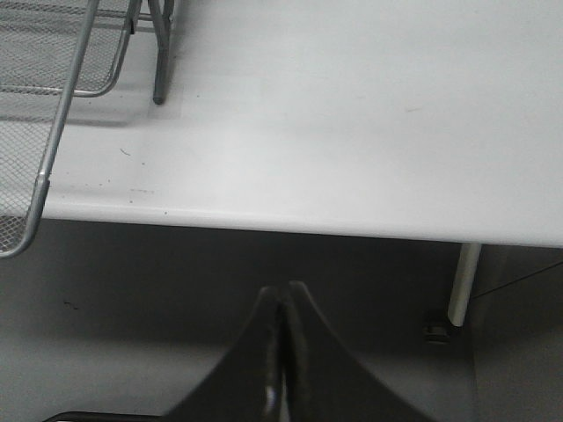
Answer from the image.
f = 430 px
Of the two, the surface at (225, 157) and the surface at (37, 292), the one nearest the camera is the surface at (225, 157).
In this image, the surface at (283, 279) is behind the surface at (175, 81) by roughly 24.2 inches.
Between the surface at (283, 279) and the surface at (23, 170), the distance is 28.7 inches.
distance from the surface at (175, 81) to the surface at (87, 261) is roughly 30.1 inches
From the lens, the surface at (87, 261) is about 41.3 inches away.
In this image, the depth of the surface at (281, 92) is roughly 16.8 inches.
From the look of it, the surface at (23, 170) is 15.2 inches from the camera.
